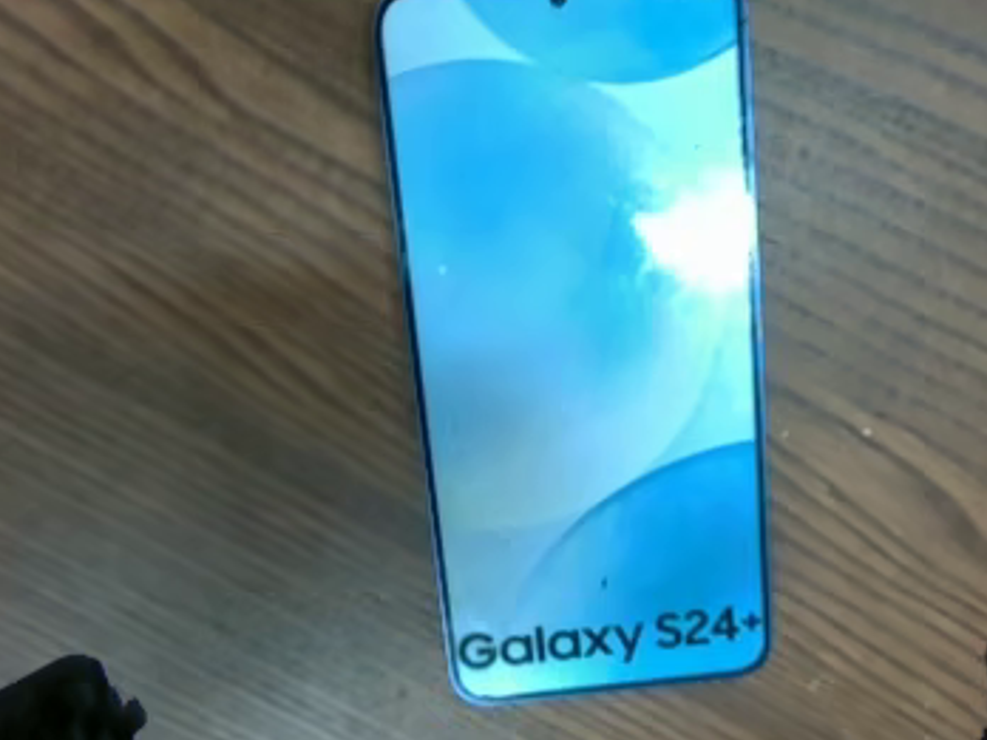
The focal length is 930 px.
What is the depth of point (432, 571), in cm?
21.4
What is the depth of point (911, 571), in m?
0.223
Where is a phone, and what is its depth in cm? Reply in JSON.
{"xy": [565, 77], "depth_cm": 18.6}
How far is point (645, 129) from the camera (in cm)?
18.9
